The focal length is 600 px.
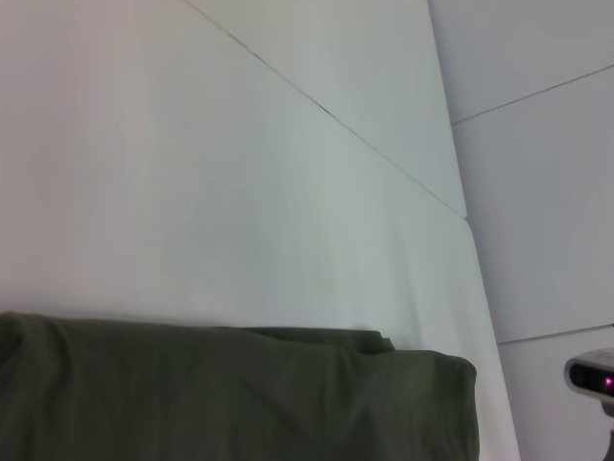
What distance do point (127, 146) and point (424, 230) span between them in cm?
49.6

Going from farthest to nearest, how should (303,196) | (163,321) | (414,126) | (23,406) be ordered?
1. (414,126)
2. (303,196)
3. (163,321)
4. (23,406)

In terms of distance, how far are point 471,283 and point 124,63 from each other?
2.165 ft

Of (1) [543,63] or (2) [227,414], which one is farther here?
(1) [543,63]

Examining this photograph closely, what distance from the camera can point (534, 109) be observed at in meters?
0.972

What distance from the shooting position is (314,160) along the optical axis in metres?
0.530

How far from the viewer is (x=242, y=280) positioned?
15.31 inches

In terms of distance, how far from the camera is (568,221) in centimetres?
91.5

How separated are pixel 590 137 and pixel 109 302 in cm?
83.7

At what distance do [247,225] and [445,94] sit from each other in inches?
29.34

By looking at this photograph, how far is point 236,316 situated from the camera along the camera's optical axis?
372 millimetres

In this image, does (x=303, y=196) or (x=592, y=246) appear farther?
(x=592, y=246)

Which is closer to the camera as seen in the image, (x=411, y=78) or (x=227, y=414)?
(x=227, y=414)

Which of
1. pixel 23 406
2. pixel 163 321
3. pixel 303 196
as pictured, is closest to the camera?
pixel 23 406

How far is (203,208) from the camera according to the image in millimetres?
373

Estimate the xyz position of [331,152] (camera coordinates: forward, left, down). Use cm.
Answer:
(56.7, -2.3, -7.4)

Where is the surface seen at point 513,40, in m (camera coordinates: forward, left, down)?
(1.010, -0.343, -0.316)

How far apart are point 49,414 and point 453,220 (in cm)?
75.0

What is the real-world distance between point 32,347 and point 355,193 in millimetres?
414

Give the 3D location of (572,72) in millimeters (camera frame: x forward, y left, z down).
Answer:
(950, -415, -248)

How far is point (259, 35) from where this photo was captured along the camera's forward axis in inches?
19.81

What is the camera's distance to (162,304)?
0.320m

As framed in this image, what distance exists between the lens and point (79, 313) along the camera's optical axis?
27.3cm
